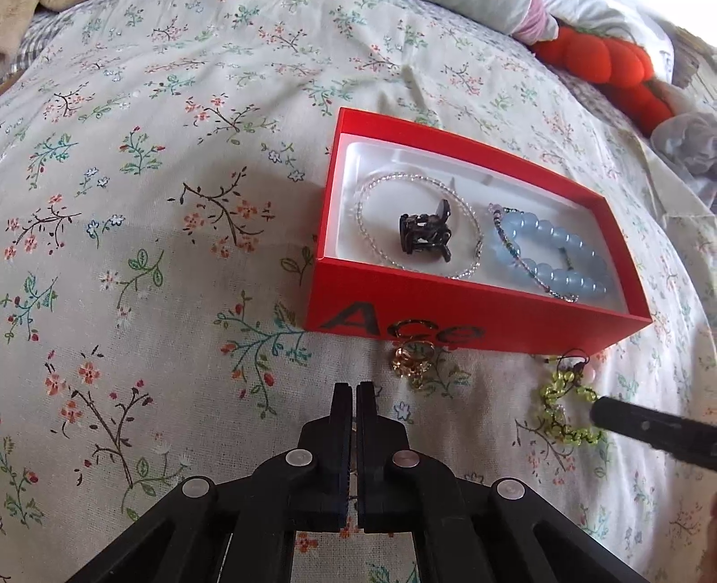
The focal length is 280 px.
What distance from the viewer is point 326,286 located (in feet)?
0.362

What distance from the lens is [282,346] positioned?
139mm

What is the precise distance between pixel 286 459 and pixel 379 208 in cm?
11.0

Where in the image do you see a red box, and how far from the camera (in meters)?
[471,330], 0.139 meters

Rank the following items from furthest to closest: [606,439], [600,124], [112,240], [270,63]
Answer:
[600,124] → [270,63] → [606,439] → [112,240]

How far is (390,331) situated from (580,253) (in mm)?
116

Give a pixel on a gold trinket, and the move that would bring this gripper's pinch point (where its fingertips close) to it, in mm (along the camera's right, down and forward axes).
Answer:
(412,359), offset (25, -8, 23)

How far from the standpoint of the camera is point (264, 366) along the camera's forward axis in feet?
0.436

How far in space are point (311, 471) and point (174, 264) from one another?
11.7 cm

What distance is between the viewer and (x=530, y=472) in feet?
0.439

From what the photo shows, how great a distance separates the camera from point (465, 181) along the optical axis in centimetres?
16.1

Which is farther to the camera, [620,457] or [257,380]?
[620,457]

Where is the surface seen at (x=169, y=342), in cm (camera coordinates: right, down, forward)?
(-8.3, 1.8, 12.5)

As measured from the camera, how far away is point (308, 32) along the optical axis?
0.288m

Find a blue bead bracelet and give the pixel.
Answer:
(556, 260)

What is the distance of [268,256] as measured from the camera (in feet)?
0.508

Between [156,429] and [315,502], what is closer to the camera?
[315,502]

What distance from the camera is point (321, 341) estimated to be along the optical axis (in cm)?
14.6

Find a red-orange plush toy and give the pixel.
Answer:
(610, 67)

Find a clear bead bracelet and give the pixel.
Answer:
(386, 184)

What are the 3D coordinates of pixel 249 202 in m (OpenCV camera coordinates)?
(-0.058, -0.053, 0.162)

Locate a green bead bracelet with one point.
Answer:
[559,413]

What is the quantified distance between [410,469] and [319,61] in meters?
0.367
